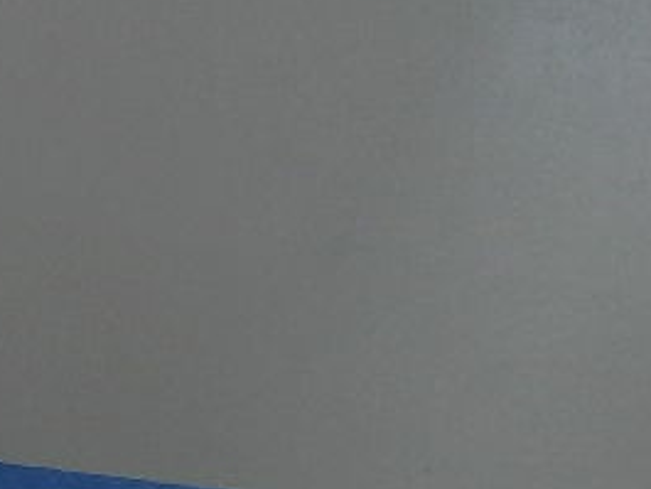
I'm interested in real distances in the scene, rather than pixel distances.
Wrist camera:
The spot at (x=401, y=165) and the spot at (x=234, y=256) sit about 6.6 centimetres from each other.
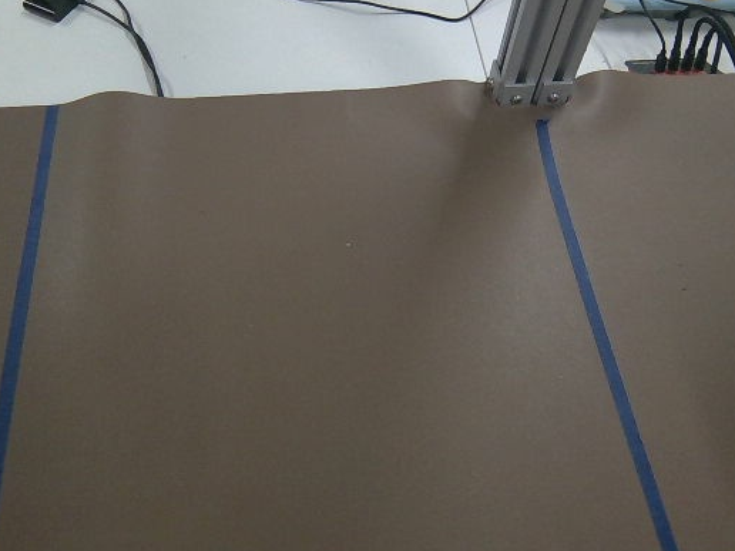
The spot at (x=101, y=77) and the spot at (x=164, y=303) sit about 35.9 centimetres from each other.
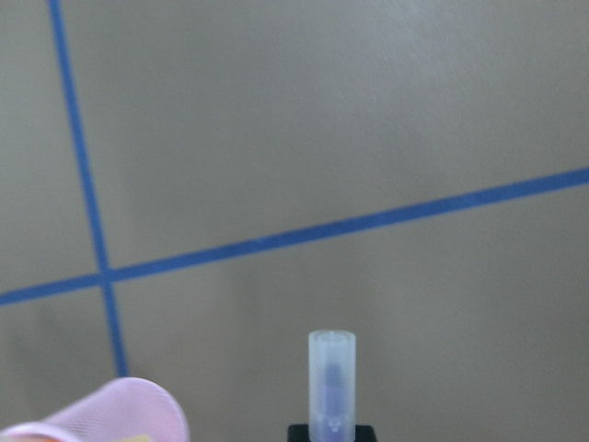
The spot at (x=222, y=68) and the spot at (x=551, y=266) sit about 26.2 centimetres from each other.
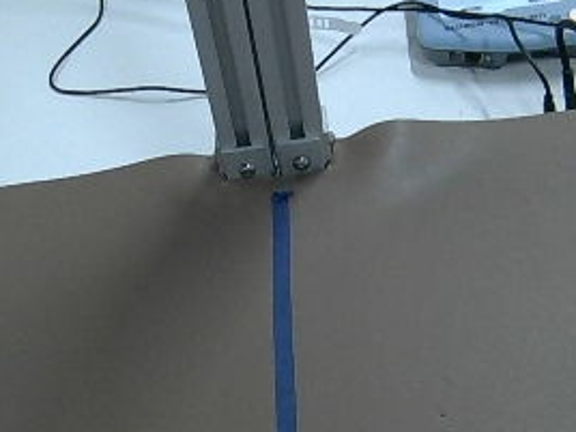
The spot at (x=342, y=33) and the spot at (x=465, y=35) sit about 12.9 centimetres from each other.
